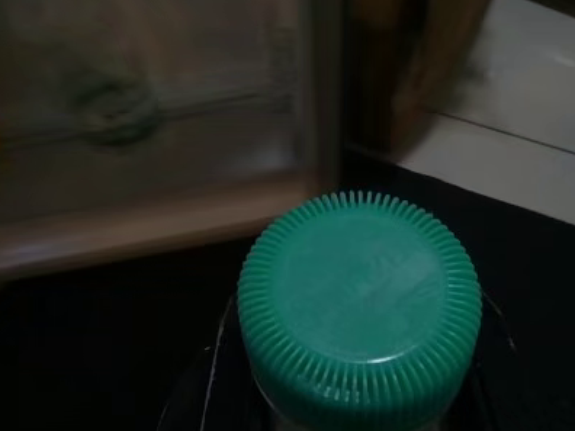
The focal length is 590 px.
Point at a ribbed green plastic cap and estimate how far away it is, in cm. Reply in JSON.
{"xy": [360, 295], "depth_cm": 7.2}
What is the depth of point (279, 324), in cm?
7.0
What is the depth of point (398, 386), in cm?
6.5
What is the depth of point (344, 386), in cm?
6.5
